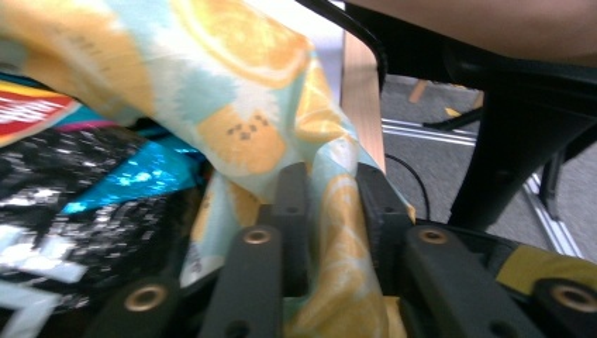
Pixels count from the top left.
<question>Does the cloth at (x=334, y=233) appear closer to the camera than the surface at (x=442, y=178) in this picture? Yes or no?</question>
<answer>yes</answer>
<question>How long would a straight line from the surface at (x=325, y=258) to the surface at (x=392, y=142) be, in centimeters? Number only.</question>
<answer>122.1</answer>
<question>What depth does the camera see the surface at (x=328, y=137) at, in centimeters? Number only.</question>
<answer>11.4</answer>
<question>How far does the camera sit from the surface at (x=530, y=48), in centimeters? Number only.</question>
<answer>22.2</answer>
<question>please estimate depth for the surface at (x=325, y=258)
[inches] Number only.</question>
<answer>3.2</answer>
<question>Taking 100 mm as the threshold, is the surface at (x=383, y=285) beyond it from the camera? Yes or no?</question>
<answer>no</answer>
